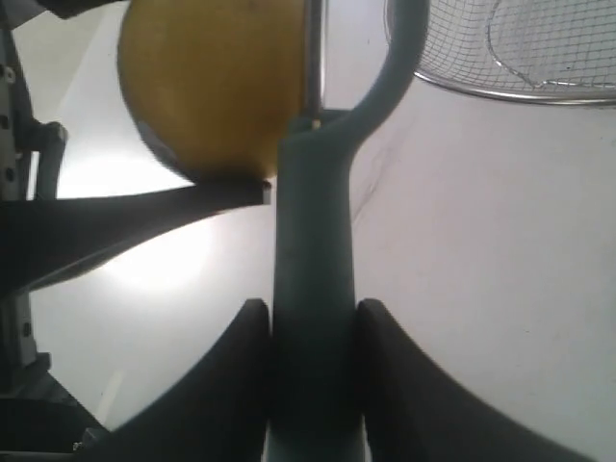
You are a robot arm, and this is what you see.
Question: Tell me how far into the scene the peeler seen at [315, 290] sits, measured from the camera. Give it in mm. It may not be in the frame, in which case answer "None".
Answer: 102 millimeters

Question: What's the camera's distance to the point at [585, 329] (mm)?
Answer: 242 millimeters

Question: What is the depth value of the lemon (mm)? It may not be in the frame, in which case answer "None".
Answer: 115 millimeters

